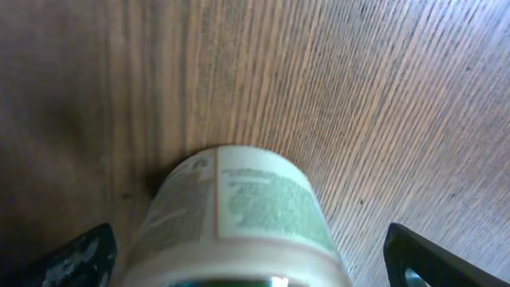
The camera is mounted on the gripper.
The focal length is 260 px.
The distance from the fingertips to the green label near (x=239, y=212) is 1.4 inches.
